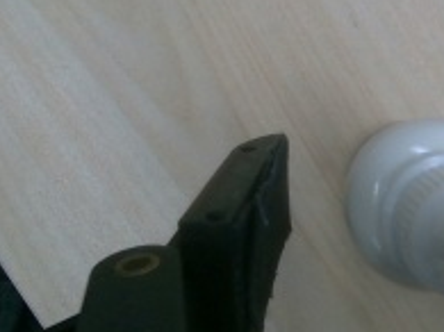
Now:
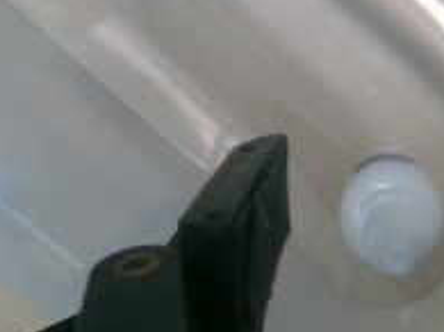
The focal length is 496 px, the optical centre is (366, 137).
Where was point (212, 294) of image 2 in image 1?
on the gripper
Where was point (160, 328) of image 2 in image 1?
on the gripper
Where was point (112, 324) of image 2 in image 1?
on the gripper
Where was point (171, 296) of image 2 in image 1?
on the gripper
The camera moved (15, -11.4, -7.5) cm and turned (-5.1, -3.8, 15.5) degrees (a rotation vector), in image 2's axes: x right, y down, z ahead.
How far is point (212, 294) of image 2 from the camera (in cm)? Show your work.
In image 1: it moves with the camera, so can't triangulate
Estimated depth ≈ 7.3 cm
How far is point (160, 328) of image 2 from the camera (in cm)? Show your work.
In image 1: it moves with the camera, so can't triangulate
Estimated depth ≈ 5.5 cm
